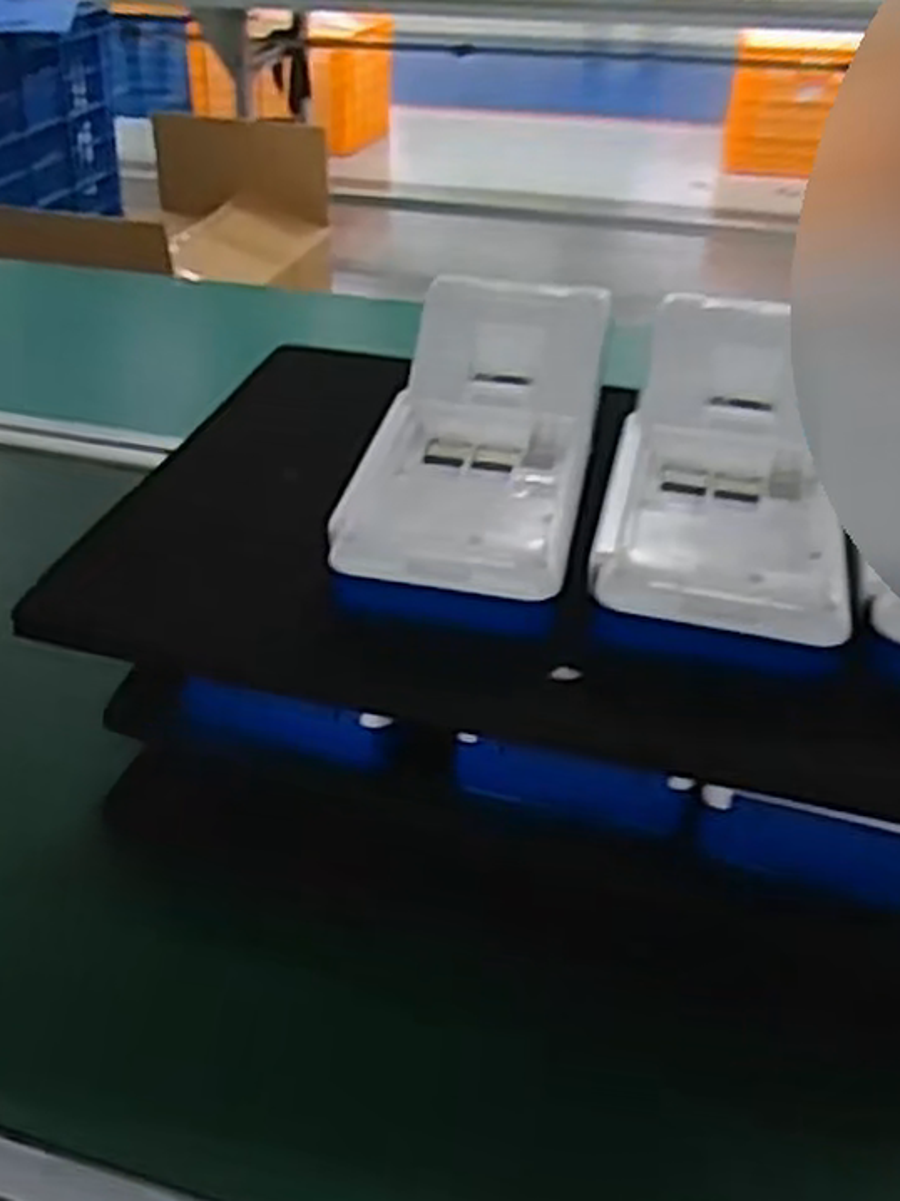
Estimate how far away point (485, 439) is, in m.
0.400
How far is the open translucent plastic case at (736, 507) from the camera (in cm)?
40.8
